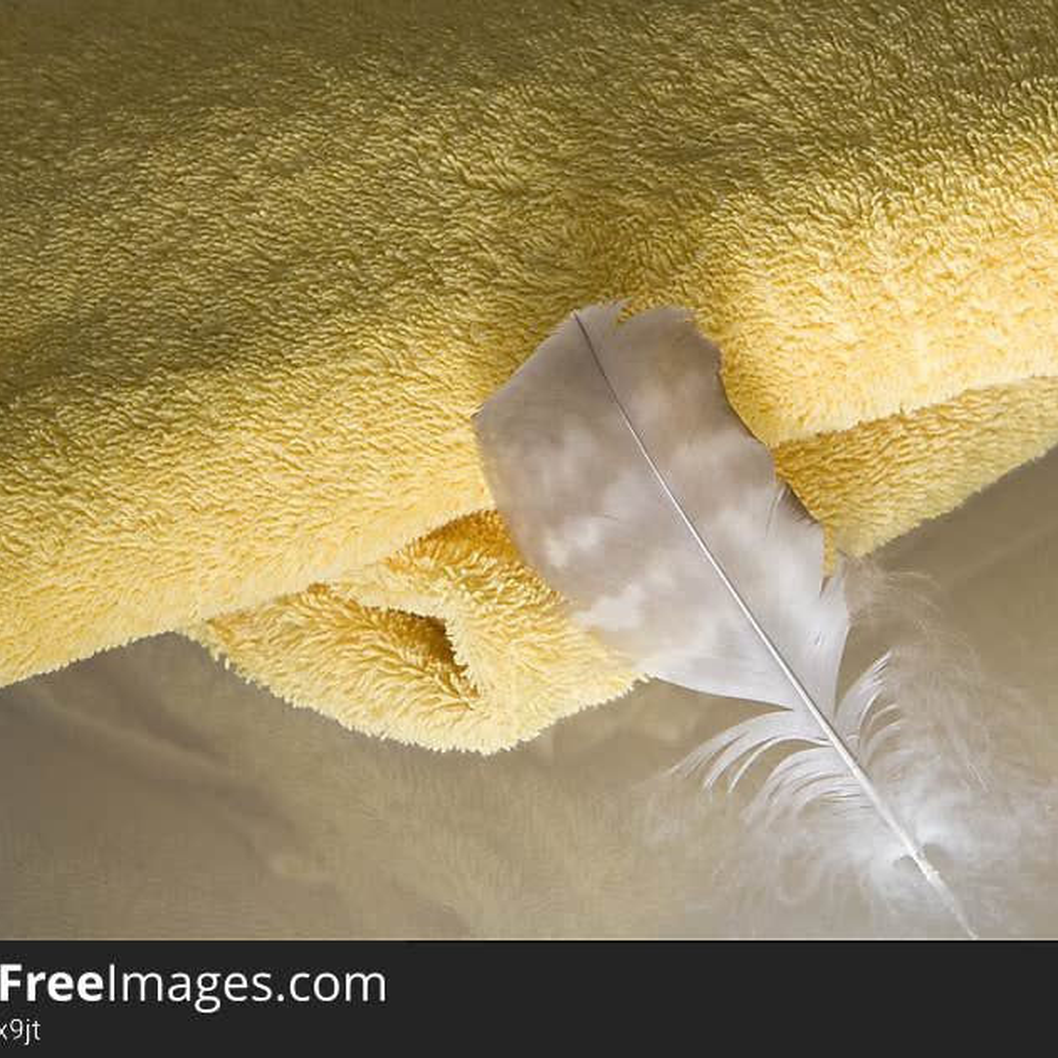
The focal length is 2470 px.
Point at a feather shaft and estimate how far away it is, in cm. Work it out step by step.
Position in the image: (783, 665)
Opposite edges: (571, 318), (969, 937)
Span in pixels = √((969 - 571)² + (937 - 318)²) = 736 px
Physical span ≈ 13.5 cm
Depth = focal length × physical span / span in pixels = 2470 × 13.5 / 736 = 45.3 cm
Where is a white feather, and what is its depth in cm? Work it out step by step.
Position in the image: (697, 563)
Opposite edges: (541, 346), (969, 931)
Span in pixels = √((969 - 541)² + (931 - 346)²) = 725 px
Physical span ≈ 13.0 cm
Depth = focal length × physical span / span in pixels = 2470 × 13.0 / 725 = 44.3 cm
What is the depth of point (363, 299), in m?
0.443
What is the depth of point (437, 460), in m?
0.442
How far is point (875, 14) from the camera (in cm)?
46.2
